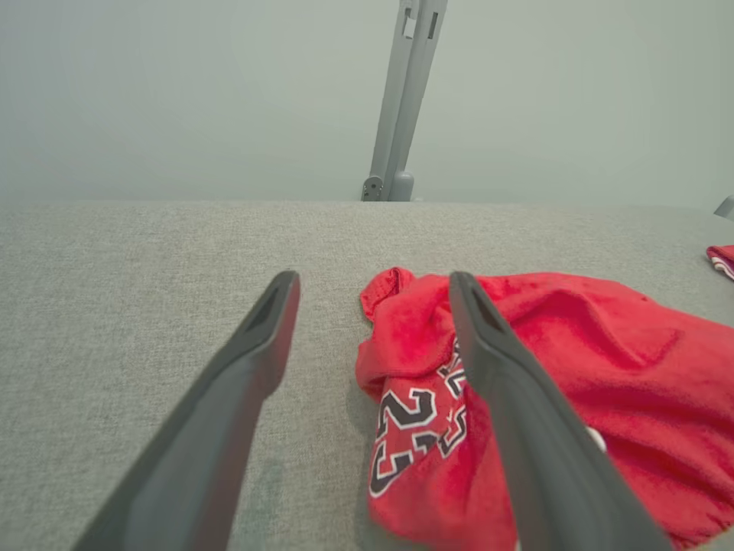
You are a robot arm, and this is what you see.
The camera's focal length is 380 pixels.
depth of the surface at (508, 388)
[a] 7.6 cm
[b] 13.8 cm
[c] 4.2 cm
[d] 25.1 cm
a

Depth to the surface at (725, 83), please.
[a] 7.6 cm
[b] 30.4 cm
[c] 60.8 cm
[d] 15.2 cm
c

Work out how far the surface at (667, 214) is from the camera's viewpoint.
[a] 42.3 cm
[b] 20.2 cm
[c] 9.7 cm
[d] 4.6 cm
a

Quick one: depth of the surface at (31, 406)?
[a] 15.6 cm
[b] 9.6 cm
a

